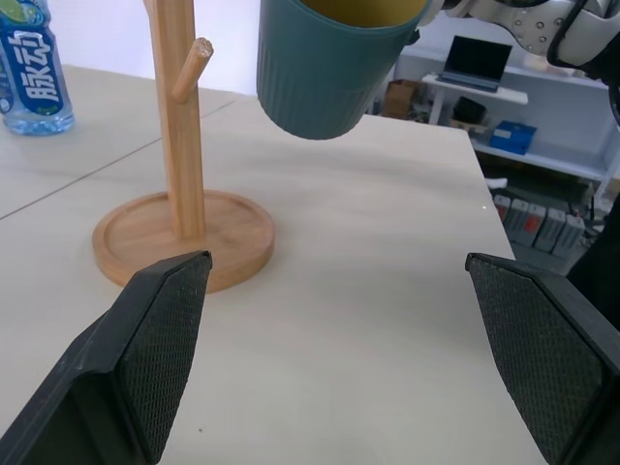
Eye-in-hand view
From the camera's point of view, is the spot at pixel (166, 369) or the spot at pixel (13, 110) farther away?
Between the spot at pixel (13, 110) and the spot at pixel (166, 369), the one lying at greater depth is the spot at pixel (13, 110).

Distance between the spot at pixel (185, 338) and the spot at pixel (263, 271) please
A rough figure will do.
Going straight from the spot at pixel (185, 338) to the spot at pixel (263, 271) covers 19 centimetres.

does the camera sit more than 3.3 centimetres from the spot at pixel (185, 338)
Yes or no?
yes

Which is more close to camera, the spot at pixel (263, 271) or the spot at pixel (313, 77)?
Of the two, the spot at pixel (263, 271) and the spot at pixel (313, 77), the one nearest the camera is the spot at pixel (313, 77).

